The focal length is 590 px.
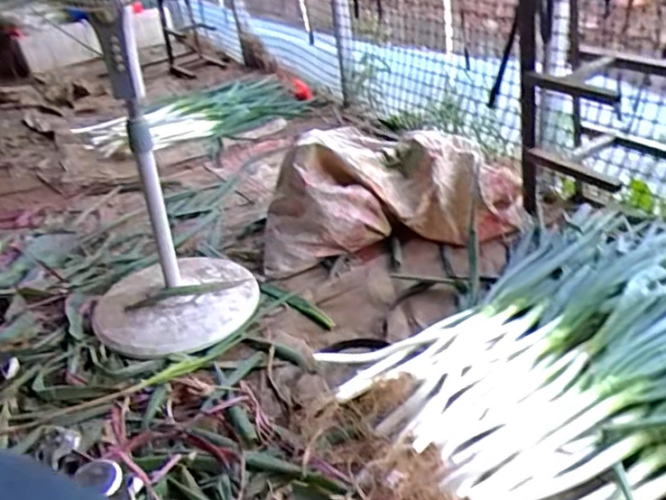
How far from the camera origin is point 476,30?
147.5cm

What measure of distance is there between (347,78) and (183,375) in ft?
3.14

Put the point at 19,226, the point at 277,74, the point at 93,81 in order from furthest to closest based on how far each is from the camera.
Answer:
the point at 277,74
the point at 93,81
the point at 19,226

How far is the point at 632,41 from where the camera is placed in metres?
1.23

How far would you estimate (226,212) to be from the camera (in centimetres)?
141.2

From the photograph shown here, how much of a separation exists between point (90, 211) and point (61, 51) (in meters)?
0.35

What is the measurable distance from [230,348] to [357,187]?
443 mm

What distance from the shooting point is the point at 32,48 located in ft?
4.10

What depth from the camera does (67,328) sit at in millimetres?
1074

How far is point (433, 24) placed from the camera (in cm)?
146.2

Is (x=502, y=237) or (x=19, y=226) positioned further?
(x=502, y=237)

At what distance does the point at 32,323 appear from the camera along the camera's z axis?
1.05 metres

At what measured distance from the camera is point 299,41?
156.4cm

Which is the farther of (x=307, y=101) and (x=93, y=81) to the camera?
(x=307, y=101)

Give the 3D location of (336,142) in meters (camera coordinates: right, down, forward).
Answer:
(0.007, -0.235, 1.294)

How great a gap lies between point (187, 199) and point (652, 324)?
1.01m

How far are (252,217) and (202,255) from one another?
0.19m

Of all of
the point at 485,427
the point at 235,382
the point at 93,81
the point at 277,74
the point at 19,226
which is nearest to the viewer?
the point at 485,427

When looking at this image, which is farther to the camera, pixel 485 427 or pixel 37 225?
pixel 37 225

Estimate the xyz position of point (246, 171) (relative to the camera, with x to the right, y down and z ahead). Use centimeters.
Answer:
(-21.9, -20.1, 151.2)

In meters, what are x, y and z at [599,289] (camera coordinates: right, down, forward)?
(0.516, 0.076, 1.149)

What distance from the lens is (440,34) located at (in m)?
1.49

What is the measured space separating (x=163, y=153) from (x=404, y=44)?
2.190 ft
